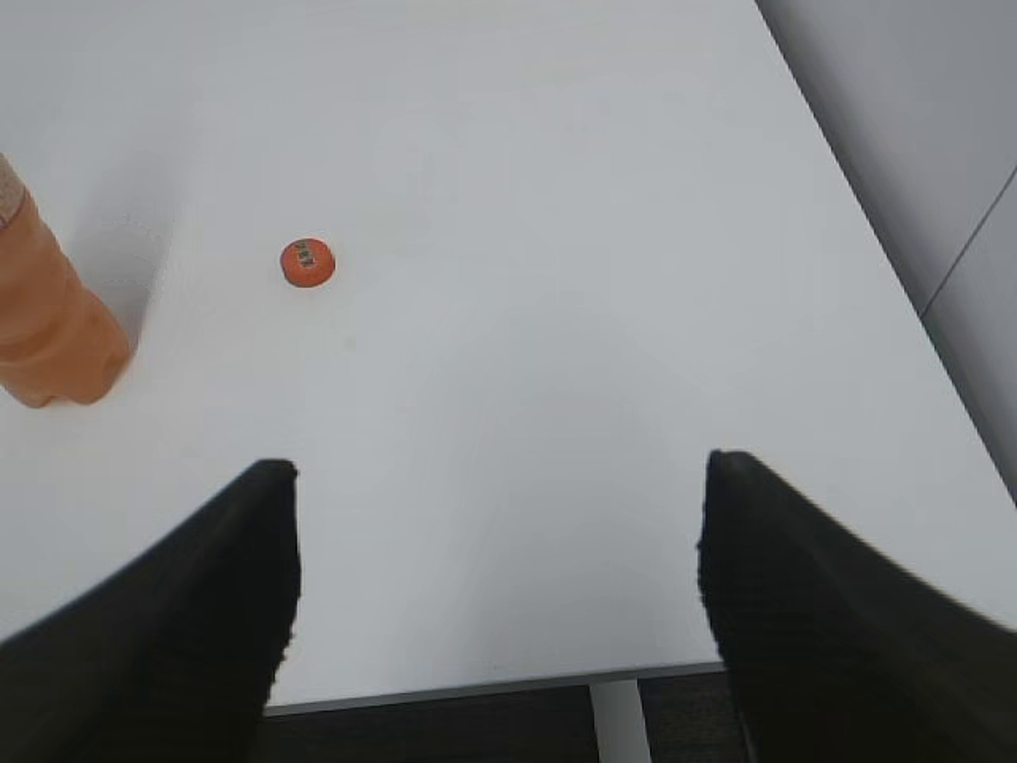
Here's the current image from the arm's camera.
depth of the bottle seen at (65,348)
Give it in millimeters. 392 millimeters
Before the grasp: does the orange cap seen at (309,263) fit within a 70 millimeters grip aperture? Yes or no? yes
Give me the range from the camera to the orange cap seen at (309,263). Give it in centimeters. 45.5 centimeters
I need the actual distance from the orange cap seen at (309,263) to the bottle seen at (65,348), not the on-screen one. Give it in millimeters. 132 millimeters
